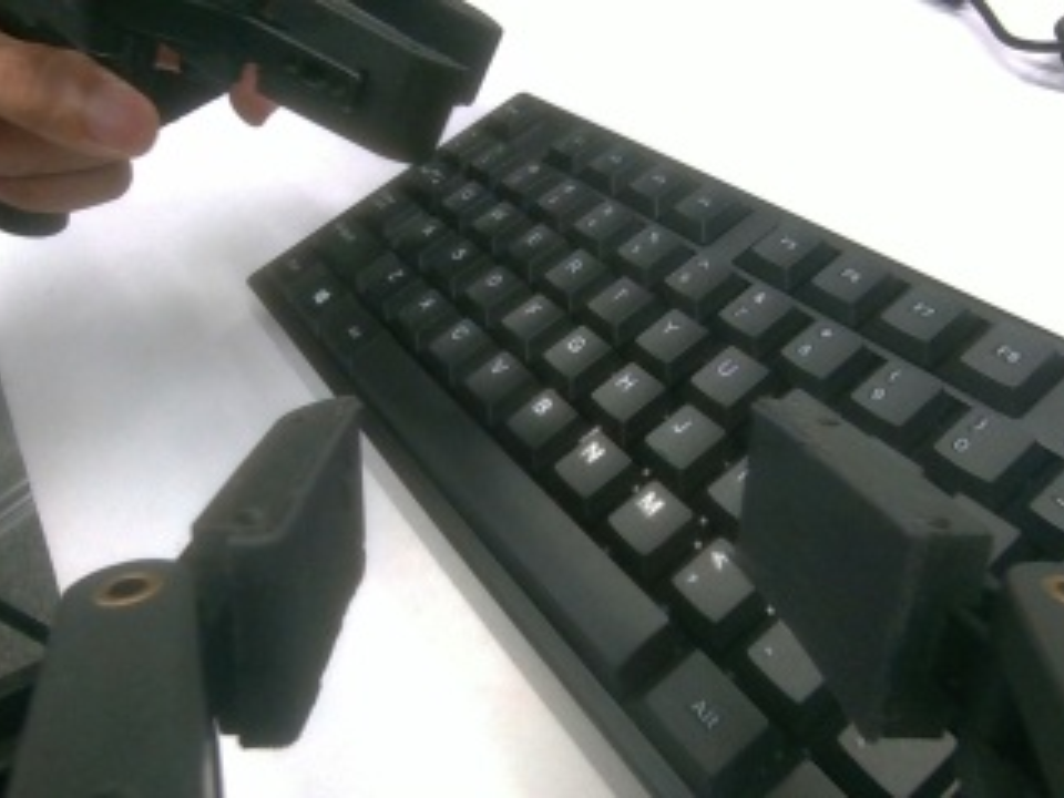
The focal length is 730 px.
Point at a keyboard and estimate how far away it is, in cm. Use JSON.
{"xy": [560, 300], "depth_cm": 20.2}
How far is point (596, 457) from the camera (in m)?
0.163
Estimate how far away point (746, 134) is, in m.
0.256
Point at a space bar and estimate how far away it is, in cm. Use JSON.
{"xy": [603, 613], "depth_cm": 14.3}
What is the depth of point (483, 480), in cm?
17.1
